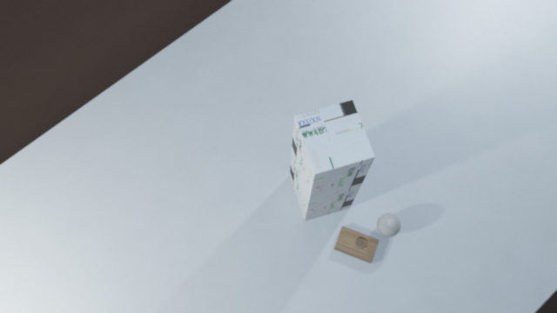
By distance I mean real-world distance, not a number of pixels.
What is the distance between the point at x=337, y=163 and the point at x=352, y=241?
26 cm
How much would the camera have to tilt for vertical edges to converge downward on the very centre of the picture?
20 degrees
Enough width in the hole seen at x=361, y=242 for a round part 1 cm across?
Yes
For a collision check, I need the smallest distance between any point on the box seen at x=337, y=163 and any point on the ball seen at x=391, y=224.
5 cm
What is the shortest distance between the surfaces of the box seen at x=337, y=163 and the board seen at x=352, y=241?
3 cm
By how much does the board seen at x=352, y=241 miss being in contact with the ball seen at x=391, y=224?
1 cm
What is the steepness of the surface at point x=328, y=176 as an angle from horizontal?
90 degrees
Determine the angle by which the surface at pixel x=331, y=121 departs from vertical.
90 degrees
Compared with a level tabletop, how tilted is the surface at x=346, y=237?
0 degrees
